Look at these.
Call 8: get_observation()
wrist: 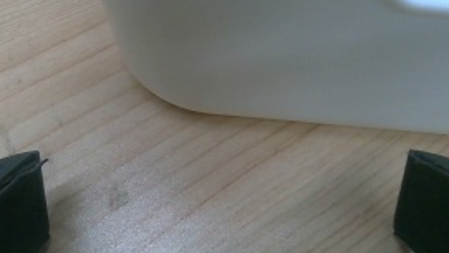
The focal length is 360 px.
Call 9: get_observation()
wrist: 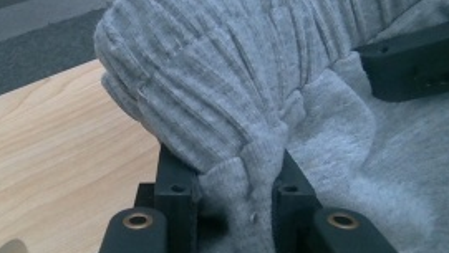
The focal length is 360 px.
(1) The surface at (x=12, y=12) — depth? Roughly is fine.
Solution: 1.32 meters
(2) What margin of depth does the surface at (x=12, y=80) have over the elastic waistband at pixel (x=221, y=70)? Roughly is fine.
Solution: 1.01 meters
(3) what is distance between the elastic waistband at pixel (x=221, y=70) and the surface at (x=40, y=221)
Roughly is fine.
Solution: 0.21 meters
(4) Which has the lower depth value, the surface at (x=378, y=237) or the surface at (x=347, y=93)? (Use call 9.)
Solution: the surface at (x=378, y=237)
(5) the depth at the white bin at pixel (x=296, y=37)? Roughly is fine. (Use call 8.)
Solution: 0.09 meters
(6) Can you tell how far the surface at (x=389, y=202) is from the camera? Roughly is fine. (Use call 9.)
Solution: 0.11 meters
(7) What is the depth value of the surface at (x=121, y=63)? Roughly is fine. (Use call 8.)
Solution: 0.12 meters
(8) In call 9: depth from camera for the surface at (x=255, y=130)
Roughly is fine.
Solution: 0.09 meters
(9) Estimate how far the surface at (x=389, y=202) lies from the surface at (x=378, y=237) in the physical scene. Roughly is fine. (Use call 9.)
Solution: 0.05 meters
